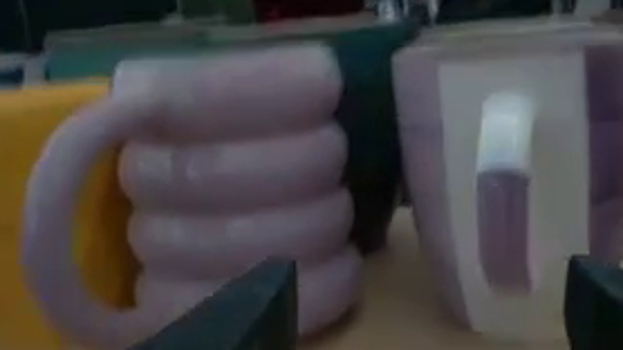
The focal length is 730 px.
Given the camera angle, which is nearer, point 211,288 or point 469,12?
point 211,288

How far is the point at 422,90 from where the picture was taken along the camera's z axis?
0.784ft

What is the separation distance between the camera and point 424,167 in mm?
244

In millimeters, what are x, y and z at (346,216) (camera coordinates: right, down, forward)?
(14, 16, 278)

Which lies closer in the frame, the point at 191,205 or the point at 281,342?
the point at 281,342

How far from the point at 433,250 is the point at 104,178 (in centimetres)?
12.5

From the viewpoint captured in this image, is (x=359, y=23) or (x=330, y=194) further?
(x=359, y=23)

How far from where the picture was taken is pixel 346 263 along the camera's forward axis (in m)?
0.279

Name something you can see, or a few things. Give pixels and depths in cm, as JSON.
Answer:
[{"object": "lavender mugs", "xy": [521, 173], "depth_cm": 19.7}]

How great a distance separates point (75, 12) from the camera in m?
4.889

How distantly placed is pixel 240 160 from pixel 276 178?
1.4cm

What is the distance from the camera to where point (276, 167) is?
0.258 metres

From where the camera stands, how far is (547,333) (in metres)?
0.246

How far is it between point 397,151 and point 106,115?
161mm

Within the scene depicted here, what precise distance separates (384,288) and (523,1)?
1.111ft

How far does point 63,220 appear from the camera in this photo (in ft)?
0.725

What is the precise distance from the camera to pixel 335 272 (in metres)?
0.273

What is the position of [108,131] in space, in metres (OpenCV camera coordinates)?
(-0.062, -0.014, 0.231)
